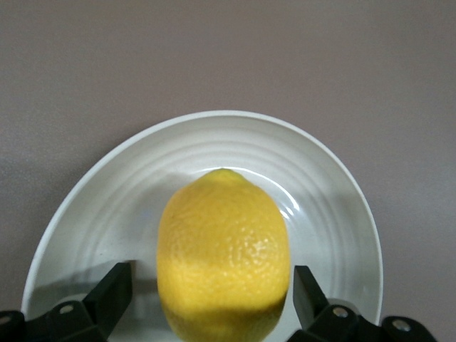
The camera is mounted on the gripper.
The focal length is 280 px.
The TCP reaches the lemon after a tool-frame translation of 0.01m right, 0.04m up and 0.06m back.
